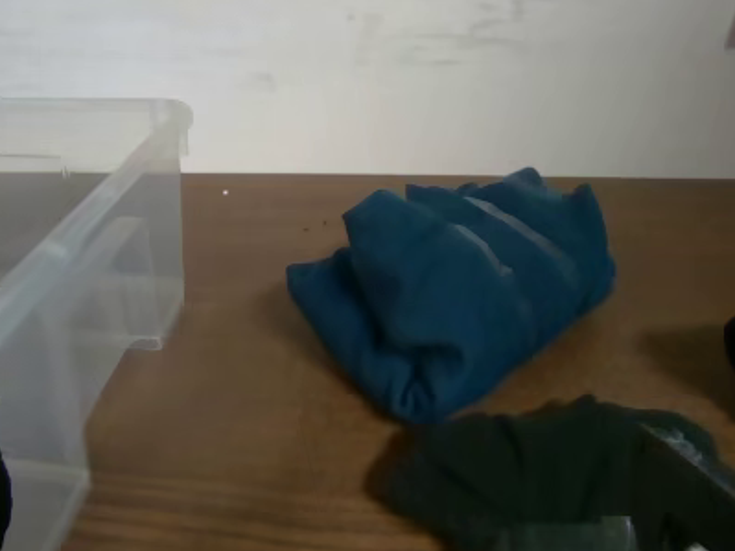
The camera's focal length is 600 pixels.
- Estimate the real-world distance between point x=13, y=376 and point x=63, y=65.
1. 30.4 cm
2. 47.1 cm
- 2. 47.1 cm
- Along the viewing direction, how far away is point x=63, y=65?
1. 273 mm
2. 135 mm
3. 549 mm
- 3. 549 mm
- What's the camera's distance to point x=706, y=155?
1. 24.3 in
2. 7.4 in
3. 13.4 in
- 1. 24.3 in
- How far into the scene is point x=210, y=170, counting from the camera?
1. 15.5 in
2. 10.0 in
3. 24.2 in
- 3. 24.2 in
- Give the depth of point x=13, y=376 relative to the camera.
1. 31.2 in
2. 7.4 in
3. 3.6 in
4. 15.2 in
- 2. 7.4 in
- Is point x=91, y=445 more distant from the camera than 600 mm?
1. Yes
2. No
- 2. No
